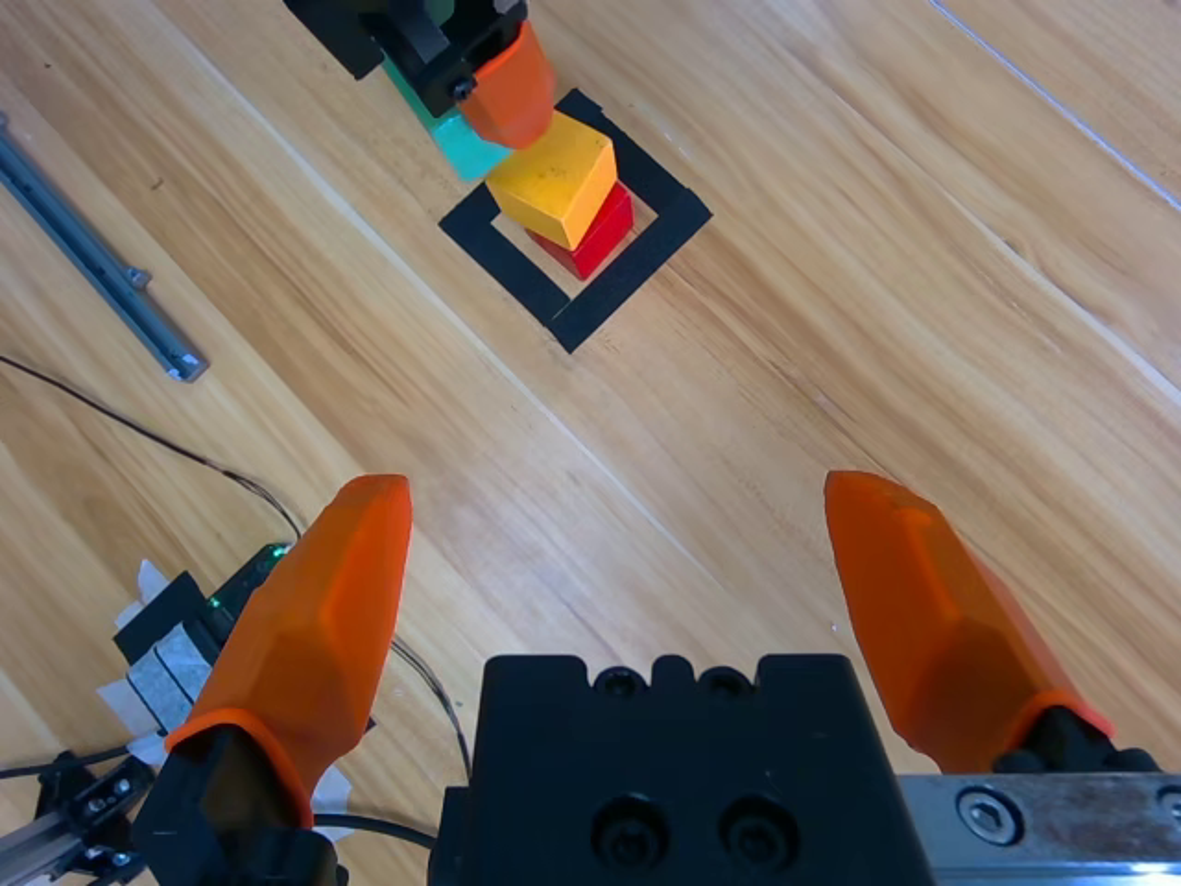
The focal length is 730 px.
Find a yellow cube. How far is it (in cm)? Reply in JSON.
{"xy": [556, 183], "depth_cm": 29.6}
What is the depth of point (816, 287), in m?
0.360
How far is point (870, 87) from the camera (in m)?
0.364
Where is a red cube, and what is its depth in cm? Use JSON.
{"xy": [613, 222], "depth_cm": 34.4}
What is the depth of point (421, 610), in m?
0.370
